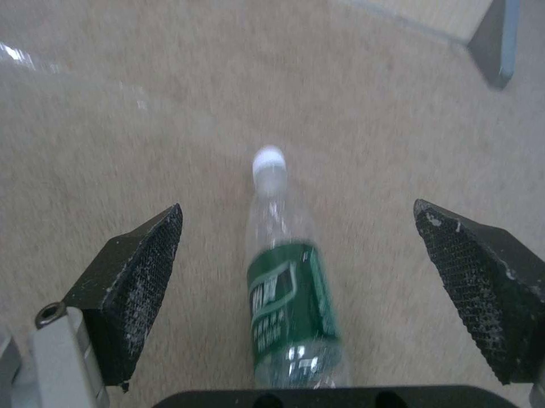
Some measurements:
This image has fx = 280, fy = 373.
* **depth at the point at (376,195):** 336mm.
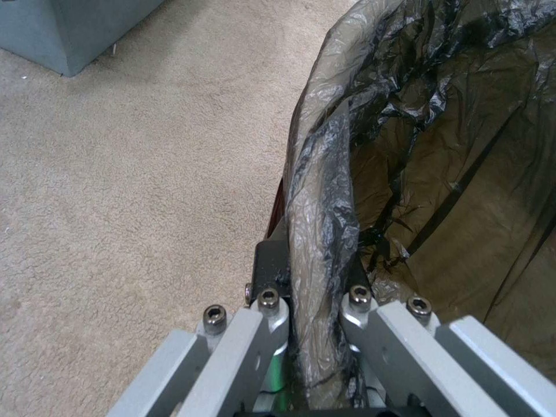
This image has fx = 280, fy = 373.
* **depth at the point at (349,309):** 101mm.
